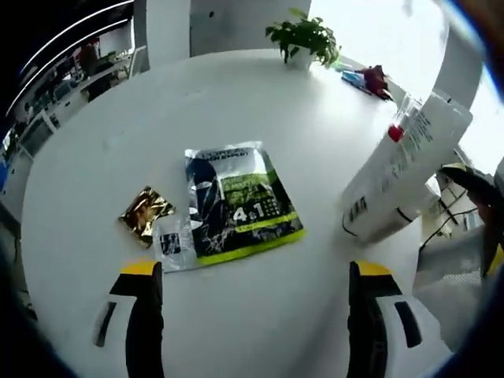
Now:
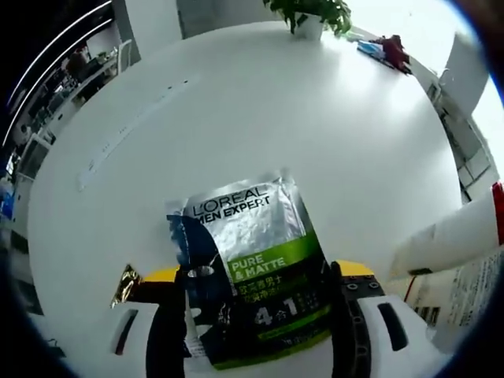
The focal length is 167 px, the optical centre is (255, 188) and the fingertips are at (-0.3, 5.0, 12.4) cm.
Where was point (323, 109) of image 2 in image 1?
[304, 124]
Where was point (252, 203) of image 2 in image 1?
[238, 154]
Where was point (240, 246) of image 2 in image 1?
[230, 172]
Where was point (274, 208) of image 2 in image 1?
[251, 157]
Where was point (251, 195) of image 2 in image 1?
[238, 151]
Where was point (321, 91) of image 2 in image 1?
[304, 111]
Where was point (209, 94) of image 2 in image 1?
[215, 102]
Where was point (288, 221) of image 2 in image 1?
[259, 164]
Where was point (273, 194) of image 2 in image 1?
[251, 151]
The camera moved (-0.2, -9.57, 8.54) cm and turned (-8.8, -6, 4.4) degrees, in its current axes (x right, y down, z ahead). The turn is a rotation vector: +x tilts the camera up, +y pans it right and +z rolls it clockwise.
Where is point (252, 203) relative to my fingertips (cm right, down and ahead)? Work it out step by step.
Same point in image 1: (238, 154)
Lens distortion: small
Corrected for the turn = (238, 154) rotated by (8.8, 6, -4.4) degrees = (252, 127)
Disparity in y = 127 - 203 = -76 px
Pixels from centre = 127 - 188 = -61 px
Depth = (focal length * move down - pixels from centre * move ahead) / disparity = (167 * (-9.57) - (-61) * 8.54) / (-76) = (-1598.19 - (-520.94)) / (-76) = -1077.25 / (-76) = 14.2 cm
Right of the camera = (x - centre x) * depth / focal length = (252 - 255) * 14.2 / 167 = -0.3 cm
Down from the camera = (y - centre y) * depth / focal length = (203 - 188) * 14.2 / 167 = 1.3 cm
From the fingertips = (right, down, depth) - fingertips = (-0.3, 1.3, 14.2) - (-0.3, 5.0, 12.4) = (0.0, -3.7, 1.8) cm
Between the fingers? no
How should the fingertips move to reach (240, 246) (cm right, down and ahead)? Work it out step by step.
Same point in image 1: (230, 172)
Lens distortion: small
Corrected for the turn = (230, 172) rotated by (8.8, 6, -4.4) degrees = (245, 147)
Disparity in y = 147 - 246 = -99 px
Pixels from centre = 147 - 188 = -41 px
Depth = (focal length * move down - pixels from centre * move ahead) / disparity = (167 * (-9.57) - (-41) * 8.54) / (-99) = (-1598.19 - (-350.14)) / (-99) = -1248.05 / (-99) = 12.6 cm
Right of the camera = (x - centre x) * depth / focal length = (240 - 255) * 12.6 / 167 = -1.1 cm
Down from the camera = (y - centre y) * depth / focal length = (246 - 188) * 12.6 / 167 = 4.4 cm
From the fingertips = (right, down, depth) - fingertips = (-1.1, 4.4, 12.6) - (-0.3, 5.0, 12.4) = (-0.8, -0.6, 0.2) cm
Between the fingers? yes
